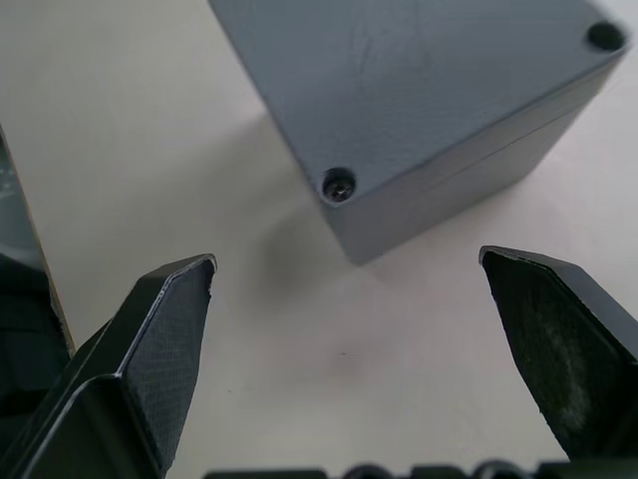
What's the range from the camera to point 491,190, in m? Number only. 0.13
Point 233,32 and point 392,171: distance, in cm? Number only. 5
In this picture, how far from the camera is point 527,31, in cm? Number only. 8
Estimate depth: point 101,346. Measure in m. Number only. 0.06
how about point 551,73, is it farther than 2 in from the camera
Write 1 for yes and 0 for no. 1
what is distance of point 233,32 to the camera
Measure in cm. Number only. 10
